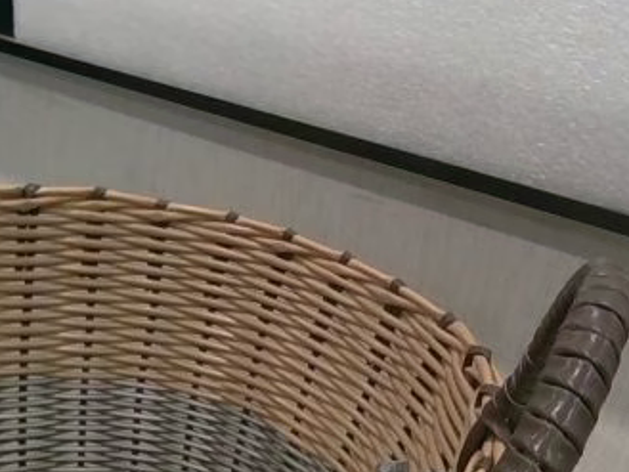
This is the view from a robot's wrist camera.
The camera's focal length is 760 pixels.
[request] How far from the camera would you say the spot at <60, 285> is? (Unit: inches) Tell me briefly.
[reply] Approximately 17.2 inches.
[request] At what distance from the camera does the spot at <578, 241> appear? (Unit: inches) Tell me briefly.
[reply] 17.3 inches or so.
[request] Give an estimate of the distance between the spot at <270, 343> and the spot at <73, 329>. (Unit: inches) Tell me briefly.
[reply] ~4.6 inches
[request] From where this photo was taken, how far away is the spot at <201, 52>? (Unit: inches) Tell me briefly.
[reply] Estimated at 20.9 inches.
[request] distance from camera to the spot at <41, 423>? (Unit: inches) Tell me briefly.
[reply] Somewhere near 18.1 inches.
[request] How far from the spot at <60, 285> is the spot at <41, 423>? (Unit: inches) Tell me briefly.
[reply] Straight line: 3.6 inches.
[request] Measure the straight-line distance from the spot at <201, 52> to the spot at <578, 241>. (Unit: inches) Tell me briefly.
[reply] Somewhere around 11.1 inches.
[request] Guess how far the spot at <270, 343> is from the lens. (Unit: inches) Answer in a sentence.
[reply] The depth is 17.0 inches.
